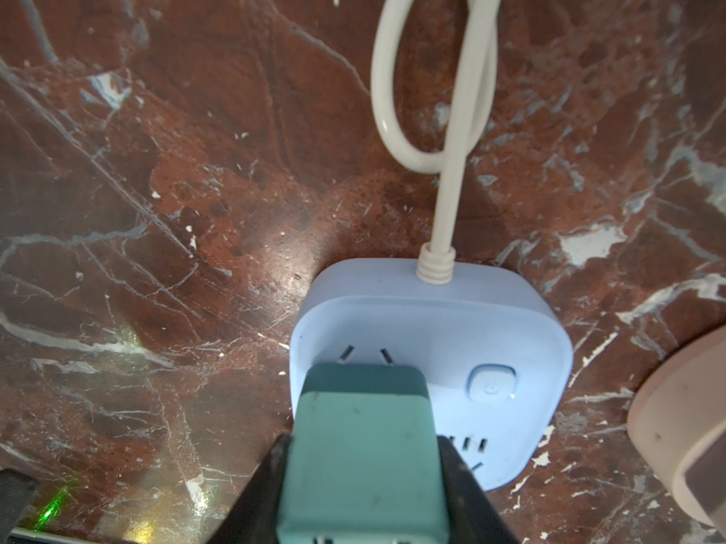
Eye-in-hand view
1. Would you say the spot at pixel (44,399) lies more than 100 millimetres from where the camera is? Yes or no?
Yes
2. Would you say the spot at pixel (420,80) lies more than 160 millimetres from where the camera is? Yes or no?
No
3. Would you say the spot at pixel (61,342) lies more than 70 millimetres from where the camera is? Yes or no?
Yes
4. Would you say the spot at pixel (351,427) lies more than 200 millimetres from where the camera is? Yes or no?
No
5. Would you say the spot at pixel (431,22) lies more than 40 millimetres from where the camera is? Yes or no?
Yes
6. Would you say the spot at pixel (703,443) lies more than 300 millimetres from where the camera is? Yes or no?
No
